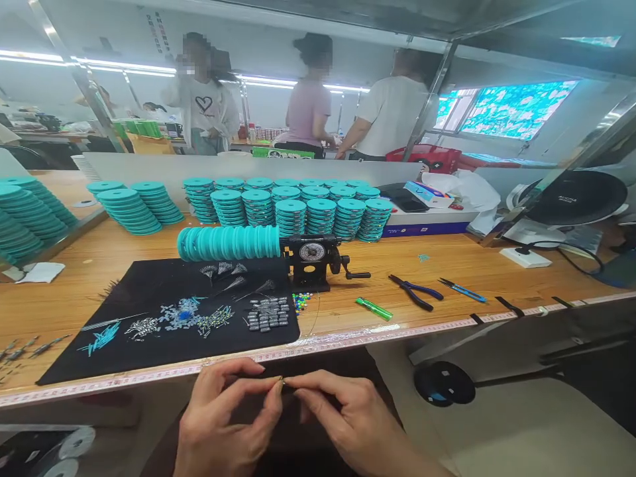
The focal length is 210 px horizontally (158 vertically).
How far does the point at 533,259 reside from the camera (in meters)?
0.631

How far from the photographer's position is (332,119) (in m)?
2.852

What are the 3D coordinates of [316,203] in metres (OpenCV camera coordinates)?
(-0.004, -0.128, 0.565)

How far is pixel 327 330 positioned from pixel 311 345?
0.044 metres

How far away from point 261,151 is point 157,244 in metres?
0.860

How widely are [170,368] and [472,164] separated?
167.8cm

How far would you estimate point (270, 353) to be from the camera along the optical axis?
0.346 metres

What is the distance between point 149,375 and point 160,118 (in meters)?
2.782

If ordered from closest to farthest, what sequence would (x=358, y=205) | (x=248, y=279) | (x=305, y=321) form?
1. (x=305, y=321)
2. (x=248, y=279)
3. (x=358, y=205)

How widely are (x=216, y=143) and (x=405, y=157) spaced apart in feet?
4.944

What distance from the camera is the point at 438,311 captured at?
449mm

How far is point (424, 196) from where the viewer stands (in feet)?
2.216

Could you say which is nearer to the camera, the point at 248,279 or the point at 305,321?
the point at 305,321

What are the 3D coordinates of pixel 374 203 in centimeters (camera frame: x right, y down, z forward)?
(16.2, -13.1, 59.3)

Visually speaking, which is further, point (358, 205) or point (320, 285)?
point (358, 205)

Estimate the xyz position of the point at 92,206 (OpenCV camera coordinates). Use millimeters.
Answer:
(-780, -147, 713)

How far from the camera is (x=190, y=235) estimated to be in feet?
1.114

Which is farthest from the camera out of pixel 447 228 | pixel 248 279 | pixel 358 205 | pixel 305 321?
pixel 447 228

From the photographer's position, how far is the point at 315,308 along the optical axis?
42.6cm

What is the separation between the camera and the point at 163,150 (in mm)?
787

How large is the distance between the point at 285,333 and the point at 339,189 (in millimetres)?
509

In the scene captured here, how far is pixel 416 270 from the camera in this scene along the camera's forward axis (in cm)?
55.7

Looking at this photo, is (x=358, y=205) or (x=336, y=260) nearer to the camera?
(x=336, y=260)
